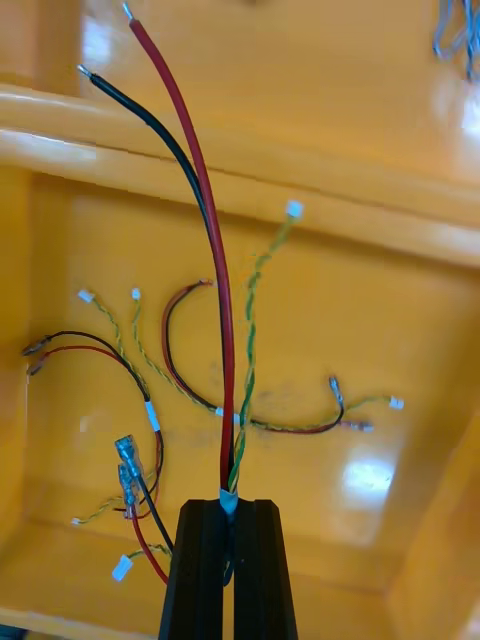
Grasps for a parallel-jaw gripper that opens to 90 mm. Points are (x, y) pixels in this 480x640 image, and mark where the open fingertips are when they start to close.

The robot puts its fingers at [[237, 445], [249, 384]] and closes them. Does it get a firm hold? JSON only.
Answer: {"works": true}

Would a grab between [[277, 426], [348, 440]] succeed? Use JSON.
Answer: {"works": false, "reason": "misses"}

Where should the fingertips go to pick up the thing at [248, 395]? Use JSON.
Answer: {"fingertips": [[207, 403], [281, 413]]}

